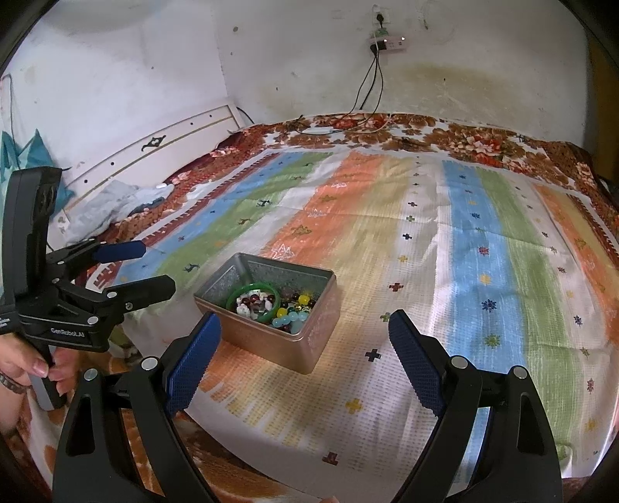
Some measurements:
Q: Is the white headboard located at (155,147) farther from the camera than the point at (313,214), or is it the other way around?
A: The white headboard located at (155,147) is the farther one.
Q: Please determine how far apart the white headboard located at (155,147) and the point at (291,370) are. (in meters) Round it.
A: Best guess: 1.14 m.
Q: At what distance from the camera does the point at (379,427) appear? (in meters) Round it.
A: Estimated at 0.16 m.
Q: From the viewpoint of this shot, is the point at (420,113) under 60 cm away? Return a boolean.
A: false
